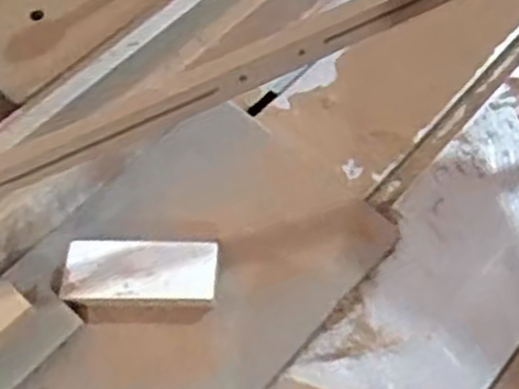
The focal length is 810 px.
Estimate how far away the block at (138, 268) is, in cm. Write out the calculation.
Opposite edges: (62, 272), (217, 272)
Real size ≈ 10.5 cm
Apparent size = 217 − 62 = 155 px
Depth = focal length × real size ÷ apparent size = 810 × 10.5 ÷ 155 = 54.9 cm
